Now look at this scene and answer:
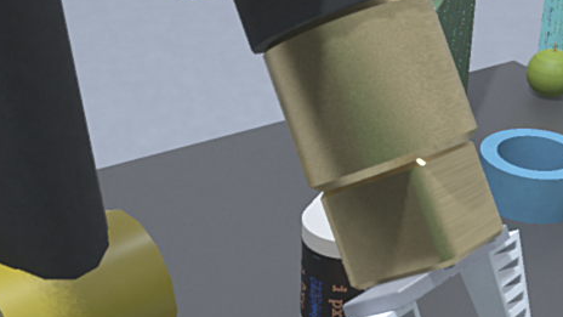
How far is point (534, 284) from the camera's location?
89.1 centimetres

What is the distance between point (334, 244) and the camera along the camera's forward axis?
766 mm

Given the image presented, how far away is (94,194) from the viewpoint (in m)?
0.625

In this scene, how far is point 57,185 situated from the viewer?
601 mm

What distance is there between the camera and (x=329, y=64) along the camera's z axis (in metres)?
0.359

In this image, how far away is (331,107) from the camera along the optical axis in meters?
0.360

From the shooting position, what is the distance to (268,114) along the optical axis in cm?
285.6

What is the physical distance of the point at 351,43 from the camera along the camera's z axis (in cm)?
35.6
